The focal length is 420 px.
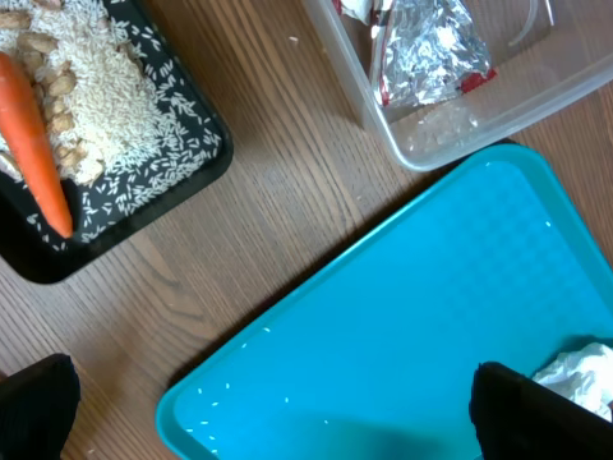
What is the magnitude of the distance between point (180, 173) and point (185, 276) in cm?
9.0

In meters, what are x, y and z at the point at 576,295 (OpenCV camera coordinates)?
(0.251, 0.061, 0.403)

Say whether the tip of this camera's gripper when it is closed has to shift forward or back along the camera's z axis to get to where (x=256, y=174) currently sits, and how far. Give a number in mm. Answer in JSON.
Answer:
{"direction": "forward", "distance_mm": 233}

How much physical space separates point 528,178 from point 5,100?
1.288 ft

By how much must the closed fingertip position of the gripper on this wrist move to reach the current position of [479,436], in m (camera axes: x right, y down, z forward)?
(0.047, 0.013, 0.002)

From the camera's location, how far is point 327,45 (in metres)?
0.305

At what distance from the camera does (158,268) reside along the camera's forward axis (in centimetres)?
34.1

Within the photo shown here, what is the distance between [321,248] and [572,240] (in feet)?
0.728

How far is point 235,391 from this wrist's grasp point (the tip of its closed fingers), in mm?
317

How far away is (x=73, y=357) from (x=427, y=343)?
32.4cm

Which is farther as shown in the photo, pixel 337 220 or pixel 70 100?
pixel 337 220

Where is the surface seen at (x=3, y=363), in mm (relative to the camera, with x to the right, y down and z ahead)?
(-270, 119, 347)

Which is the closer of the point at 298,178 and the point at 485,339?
the point at 298,178

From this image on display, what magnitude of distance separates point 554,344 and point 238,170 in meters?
0.346

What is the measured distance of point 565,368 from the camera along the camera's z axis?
1.333 ft

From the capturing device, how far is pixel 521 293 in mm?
394

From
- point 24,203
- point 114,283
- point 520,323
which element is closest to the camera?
point 24,203

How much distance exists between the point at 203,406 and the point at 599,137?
16.48 inches

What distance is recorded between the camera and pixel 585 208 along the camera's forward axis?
0.378 metres

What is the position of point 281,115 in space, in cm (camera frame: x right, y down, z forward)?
(-1.9, -8.7, 31.7)

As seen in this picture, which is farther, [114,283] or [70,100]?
[114,283]

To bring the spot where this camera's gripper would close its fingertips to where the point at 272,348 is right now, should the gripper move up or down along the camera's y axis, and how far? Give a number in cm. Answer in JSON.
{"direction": "down", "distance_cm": 7.3}

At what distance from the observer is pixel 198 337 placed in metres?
0.366

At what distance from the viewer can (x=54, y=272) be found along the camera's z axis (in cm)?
30.4

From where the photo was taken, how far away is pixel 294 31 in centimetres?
30.0

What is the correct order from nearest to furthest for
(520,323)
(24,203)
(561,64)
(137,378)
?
(561,64), (24,203), (137,378), (520,323)

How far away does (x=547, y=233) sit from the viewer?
377 mm
